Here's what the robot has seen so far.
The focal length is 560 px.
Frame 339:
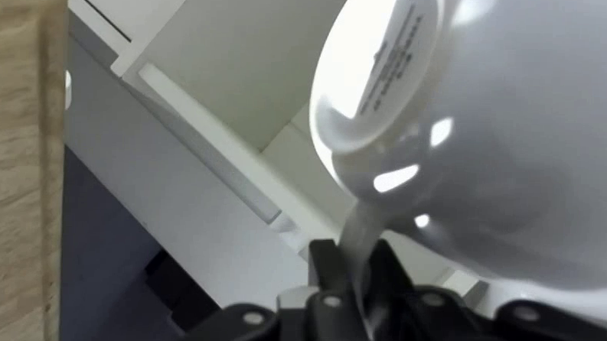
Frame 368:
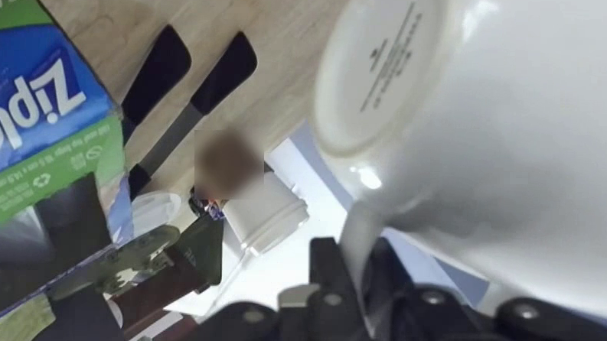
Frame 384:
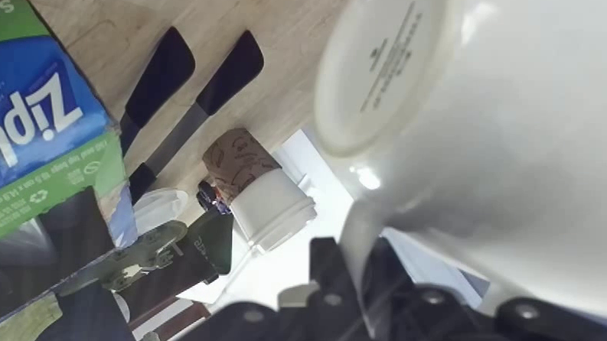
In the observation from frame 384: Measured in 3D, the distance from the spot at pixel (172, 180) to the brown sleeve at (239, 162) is 7.7cm.
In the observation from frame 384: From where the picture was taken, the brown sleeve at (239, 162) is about 59.2cm away.
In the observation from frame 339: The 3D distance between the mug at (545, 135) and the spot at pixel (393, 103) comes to 3.3cm.
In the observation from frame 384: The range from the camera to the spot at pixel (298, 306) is 12.4cm.
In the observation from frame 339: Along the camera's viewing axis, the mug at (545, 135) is 12.5cm out.
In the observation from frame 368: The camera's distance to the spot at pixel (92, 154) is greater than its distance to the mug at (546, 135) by 11.7cm.
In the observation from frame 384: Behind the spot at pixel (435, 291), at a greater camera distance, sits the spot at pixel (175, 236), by 49.6cm.
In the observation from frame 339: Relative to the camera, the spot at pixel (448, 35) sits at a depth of 12.5cm.
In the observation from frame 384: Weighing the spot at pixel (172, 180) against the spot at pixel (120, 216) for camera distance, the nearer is the spot at pixel (120, 216).
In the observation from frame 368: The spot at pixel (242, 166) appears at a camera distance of 59.8cm.
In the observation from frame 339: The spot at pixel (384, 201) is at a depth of 14.4cm.
